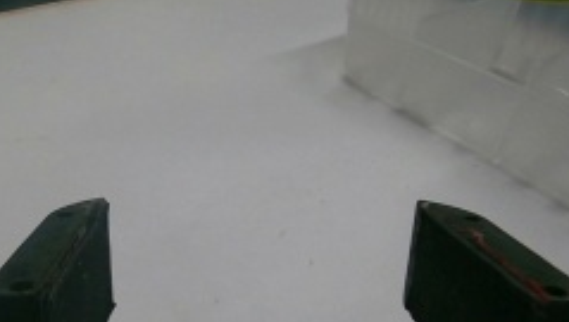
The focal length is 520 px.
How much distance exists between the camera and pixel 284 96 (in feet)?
1.213

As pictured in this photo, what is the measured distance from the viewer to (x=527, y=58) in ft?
1.394

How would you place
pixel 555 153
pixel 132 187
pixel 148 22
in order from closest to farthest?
pixel 132 187
pixel 555 153
pixel 148 22

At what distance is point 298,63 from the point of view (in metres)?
0.414

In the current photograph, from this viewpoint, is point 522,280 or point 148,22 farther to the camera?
point 148,22

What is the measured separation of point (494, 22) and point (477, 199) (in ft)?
0.528

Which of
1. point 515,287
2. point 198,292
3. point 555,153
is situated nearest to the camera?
point 515,287

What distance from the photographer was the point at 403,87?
360 millimetres

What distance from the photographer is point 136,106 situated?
1.095 feet

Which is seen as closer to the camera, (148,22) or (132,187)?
(132,187)

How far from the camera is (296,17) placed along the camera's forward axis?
48.7cm

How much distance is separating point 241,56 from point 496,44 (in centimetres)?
19.2

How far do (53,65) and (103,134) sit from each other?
0.098 metres

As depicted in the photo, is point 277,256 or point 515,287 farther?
point 277,256

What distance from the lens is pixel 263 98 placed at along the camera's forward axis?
36.4 centimetres

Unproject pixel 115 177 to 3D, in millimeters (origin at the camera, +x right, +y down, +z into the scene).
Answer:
(-93, 9, 273)

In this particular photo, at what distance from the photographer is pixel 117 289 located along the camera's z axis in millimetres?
215

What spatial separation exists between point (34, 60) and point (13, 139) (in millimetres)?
102

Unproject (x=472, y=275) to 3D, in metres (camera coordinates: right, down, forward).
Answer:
(0.029, 0.018, 0.085)

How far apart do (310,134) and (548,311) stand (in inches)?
10.55

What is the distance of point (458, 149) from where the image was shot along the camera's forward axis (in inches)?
13.63

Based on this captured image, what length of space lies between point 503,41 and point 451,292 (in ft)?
1.251

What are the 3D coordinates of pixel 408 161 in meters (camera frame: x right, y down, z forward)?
(0.073, 0.001, 0.328)
